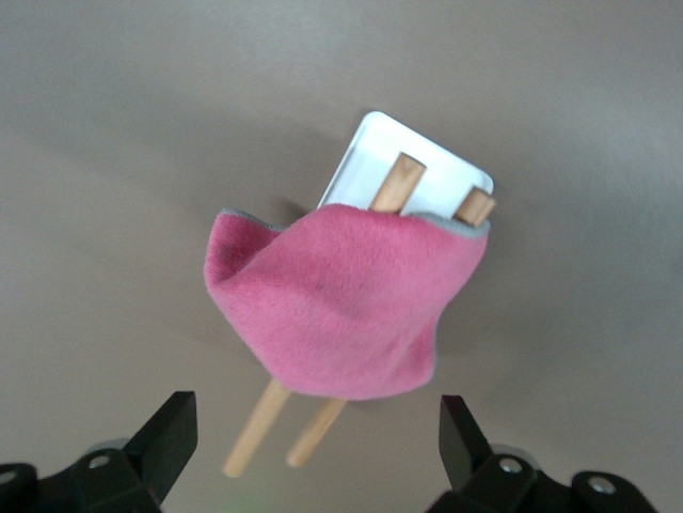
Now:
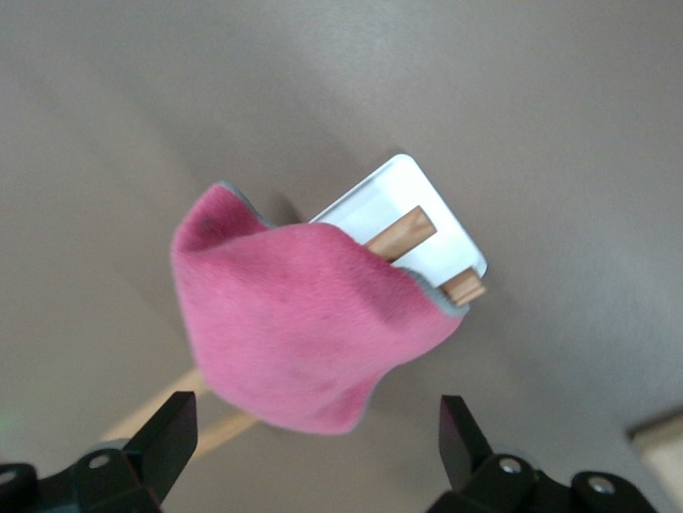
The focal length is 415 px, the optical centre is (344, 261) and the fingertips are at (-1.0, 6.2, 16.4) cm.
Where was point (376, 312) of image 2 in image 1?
[404, 262]
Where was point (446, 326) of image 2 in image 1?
[475, 248]
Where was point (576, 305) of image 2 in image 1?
[593, 177]
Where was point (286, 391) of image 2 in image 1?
[357, 365]
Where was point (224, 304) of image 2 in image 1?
[270, 312]
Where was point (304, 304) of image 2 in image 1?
[338, 282]
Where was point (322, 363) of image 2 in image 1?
[377, 328]
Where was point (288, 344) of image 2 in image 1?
[340, 323]
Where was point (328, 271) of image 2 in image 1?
[346, 245]
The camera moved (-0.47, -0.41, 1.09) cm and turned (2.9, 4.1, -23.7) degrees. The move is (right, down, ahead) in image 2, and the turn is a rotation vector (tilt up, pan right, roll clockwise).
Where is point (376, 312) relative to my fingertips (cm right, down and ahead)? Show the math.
Same point in image 1: (404, 262)
Lens distortion: small
Without the rotation = (404, 262) rotated by (-2.9, -4.1, 23.7) degrees = (365, 300)
Parallax in y = 300 - 312 = -12 px
Pixels from centre = 300 - 261 = 39 px
Depth = (focal length * move down - pixels from centre * move ahead) / parallax = (415 * (-0.41) - 39 * 1.09) / (-12) = (-170.15 - 42.51) / (-12) = -212.66 / (-12) = 17.7 cm
Right of the camera = (x - centre x) * depth / focal length = (376 - 344) * 17.7 / 415 = 1.4 cm
Down from the camera = (y - centre y) * depth / focal length = (312 - 261) * 17.7 / 415 = 2.2 cm
Offset = (right, down, depth) - fingertips = (1.4, 2.2, 17.7) - (-1.0, 6.2, 16.4) = (2.4, -4.0, 1.3) cm
If I closed now, would that point be between the fingertips? no
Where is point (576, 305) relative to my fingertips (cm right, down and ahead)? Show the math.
Same point in image 1: (593, 177)
Lens distortion: small
Without the rotation = (593, 177) rotated by (-2.9, -4.1, 23.7) degrees = (562, 297)
Parallax in x = 562 - 576 = -14 px
Pixels from centre = 562 - 344 = 218 px
Depth = (focal length * move right - pixels from centre * move ahead) / parallax = (415 * (-0.47) - 218 * 1.09) / (-14) = (-195.05 - 237.62) / (-14) = -432.67 / (-14) = 30.9 cm
Right of the camera = (x - centre x) * depth / focal length = (576 - 344) * 30.9 / 415 = 17.3 cm
Down from the camera = (y - centre y) * depth / focal length = (305 - 261) * 30.9 / 415 = 3.3 cm
Offset = (right, down, depth) - fingertips = (17.3, 3.3, 30.9) - (-1.0, 6.2, 16.4) = (18.3, -2.9, 14.5) cm
If I closed now, would that point be between the fingertips? no
